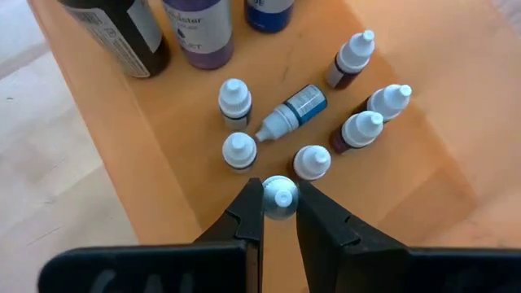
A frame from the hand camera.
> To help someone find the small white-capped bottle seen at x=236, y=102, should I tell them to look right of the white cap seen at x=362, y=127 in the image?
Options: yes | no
no
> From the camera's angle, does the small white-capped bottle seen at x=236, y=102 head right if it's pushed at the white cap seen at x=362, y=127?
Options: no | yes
yes
